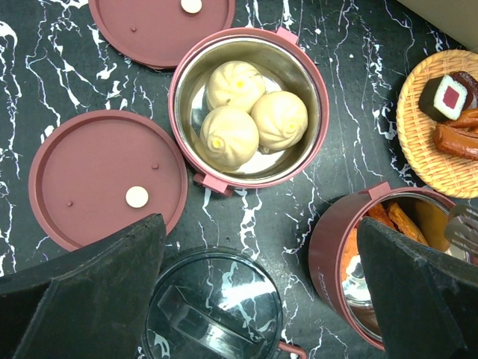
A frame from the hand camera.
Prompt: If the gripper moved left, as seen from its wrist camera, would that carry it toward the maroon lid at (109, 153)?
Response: yes

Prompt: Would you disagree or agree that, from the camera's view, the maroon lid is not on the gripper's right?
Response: agree

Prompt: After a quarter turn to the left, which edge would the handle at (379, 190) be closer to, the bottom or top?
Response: top

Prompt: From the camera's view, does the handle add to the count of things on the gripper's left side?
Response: no

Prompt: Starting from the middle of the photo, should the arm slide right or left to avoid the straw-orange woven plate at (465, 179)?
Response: left

